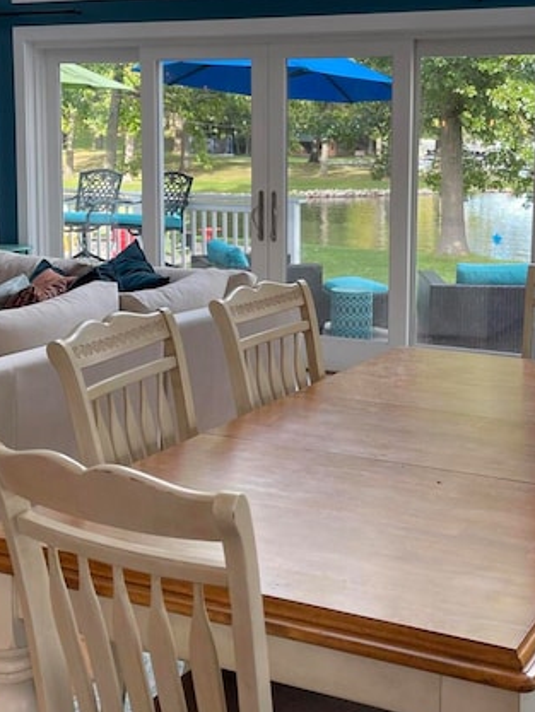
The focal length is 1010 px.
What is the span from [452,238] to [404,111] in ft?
2.51

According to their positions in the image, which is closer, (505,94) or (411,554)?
(411,554)

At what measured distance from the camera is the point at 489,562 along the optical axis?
1.58 meters

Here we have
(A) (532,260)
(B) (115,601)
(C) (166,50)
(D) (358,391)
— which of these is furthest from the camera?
(C) (166,50)

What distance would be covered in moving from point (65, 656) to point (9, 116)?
19.8 ft

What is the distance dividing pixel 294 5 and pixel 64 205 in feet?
7.48

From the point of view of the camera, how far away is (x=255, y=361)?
2742mm

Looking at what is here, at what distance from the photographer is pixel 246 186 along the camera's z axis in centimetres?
625

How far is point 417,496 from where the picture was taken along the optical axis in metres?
1.87

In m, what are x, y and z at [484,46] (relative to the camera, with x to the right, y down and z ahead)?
(1.18, -1.68, 5.31)

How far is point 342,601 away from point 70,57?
19.9 ft

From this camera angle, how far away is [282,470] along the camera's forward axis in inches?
79.7

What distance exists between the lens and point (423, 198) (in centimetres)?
565

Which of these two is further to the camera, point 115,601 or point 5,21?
point 5,21

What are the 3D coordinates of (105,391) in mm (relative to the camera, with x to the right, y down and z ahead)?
(-343, 72, 2224)

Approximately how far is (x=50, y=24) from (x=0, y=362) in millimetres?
4002

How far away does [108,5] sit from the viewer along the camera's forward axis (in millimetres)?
6442

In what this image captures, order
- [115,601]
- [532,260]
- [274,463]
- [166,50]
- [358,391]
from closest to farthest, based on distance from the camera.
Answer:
[115,601], [274,463], [358,391], [532,260], [166,50]

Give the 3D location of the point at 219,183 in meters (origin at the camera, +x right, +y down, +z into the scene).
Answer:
(-0.30, -1.09, 6.36)

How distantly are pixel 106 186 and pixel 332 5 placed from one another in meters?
2.11

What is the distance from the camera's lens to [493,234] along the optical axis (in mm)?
5436

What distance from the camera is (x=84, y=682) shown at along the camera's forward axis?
1519 mm

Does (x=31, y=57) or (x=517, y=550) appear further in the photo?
(x=31, y=57)
